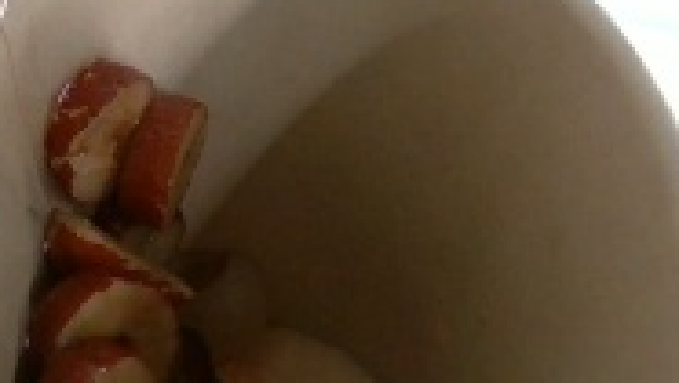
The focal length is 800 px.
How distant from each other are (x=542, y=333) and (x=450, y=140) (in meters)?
0.031

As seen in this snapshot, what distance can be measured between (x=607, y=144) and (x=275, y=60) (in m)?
0.051

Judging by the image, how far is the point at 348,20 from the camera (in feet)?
0.382

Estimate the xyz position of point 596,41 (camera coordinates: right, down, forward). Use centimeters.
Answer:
(2.8, -1.6, 9.4)

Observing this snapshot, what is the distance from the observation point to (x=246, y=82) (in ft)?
0.409

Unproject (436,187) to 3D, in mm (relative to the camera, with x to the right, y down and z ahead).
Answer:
(14, 0, 123)

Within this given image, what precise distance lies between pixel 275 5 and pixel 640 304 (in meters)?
0.061

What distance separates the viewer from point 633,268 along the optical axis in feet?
0.288

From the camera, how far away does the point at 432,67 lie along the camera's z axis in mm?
115

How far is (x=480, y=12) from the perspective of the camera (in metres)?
0.103

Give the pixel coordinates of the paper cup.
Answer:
[297,268]

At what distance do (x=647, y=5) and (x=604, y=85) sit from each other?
149.2cm

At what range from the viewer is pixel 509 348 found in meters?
0.106

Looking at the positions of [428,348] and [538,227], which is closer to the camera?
[538,227]

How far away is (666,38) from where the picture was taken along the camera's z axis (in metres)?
1.498

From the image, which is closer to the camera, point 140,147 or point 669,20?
point 140,147

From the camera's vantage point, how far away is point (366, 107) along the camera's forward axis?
12.7 centimetres

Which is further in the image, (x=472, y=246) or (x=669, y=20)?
(x=669, y=20)
